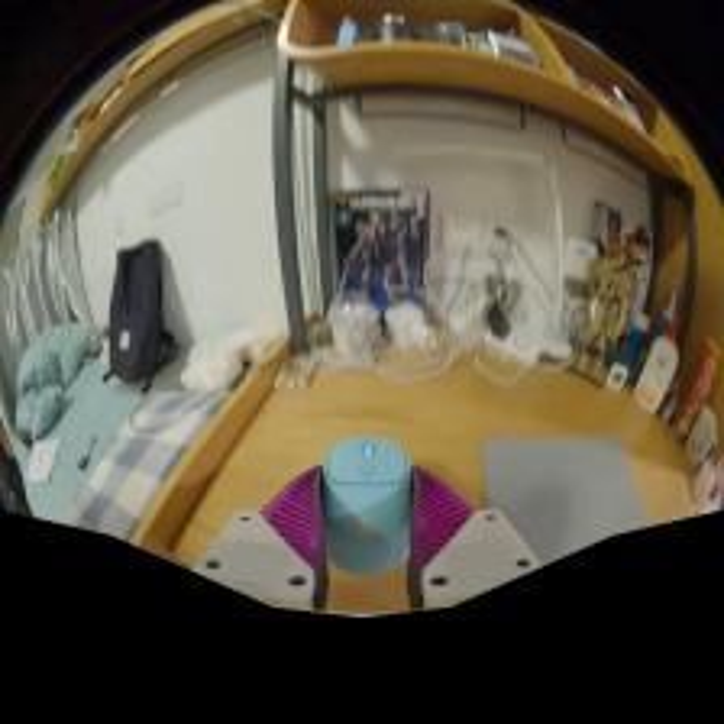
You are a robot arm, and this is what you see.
For this photo, is point (176, 302) or point (395, 176) closer to the camera? Answer in a sentence.
Between point (176, 302) and point (395, 176), the one that comes first in depth is point (395, 176).
Range to point (176, 247)? Answer in a sentence.
Along the camera's viewing axis, point (176, 247) is 0.706 meters out.
Give me the depth of point (292, 392). Answer in a sentence.
From where the picture was taken, point (292, 392) is about 0.449 meters away.
